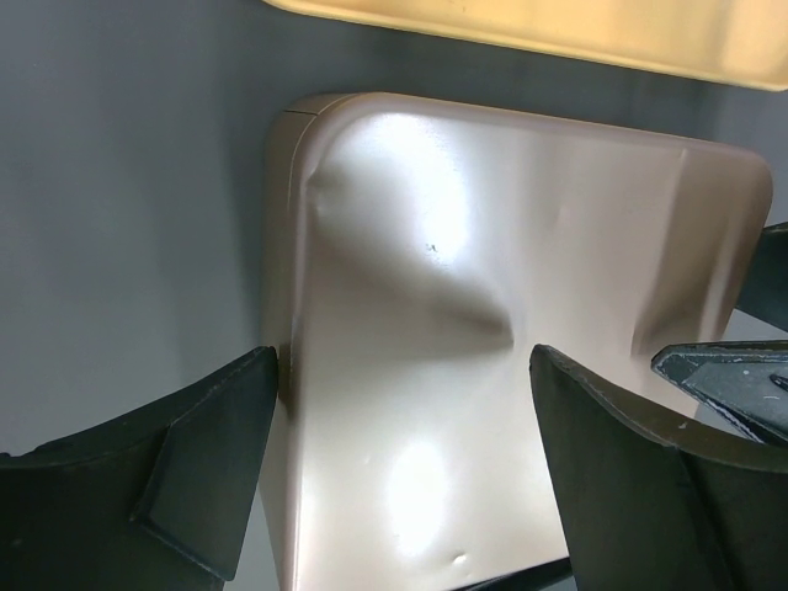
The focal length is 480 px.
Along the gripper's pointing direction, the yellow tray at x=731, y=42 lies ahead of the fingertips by sixteen centimetres.
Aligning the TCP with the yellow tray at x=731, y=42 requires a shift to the right.
